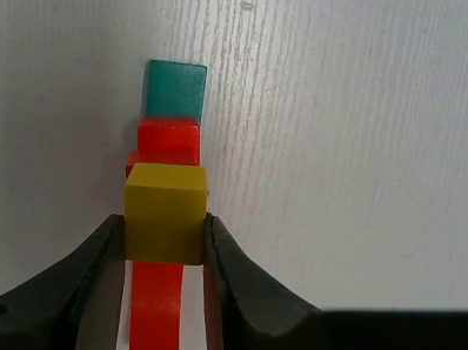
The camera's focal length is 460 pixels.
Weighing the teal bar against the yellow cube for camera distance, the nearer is the yellow cube.
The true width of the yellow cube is 1 in.
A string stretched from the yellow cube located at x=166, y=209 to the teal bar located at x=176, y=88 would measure 3 in.
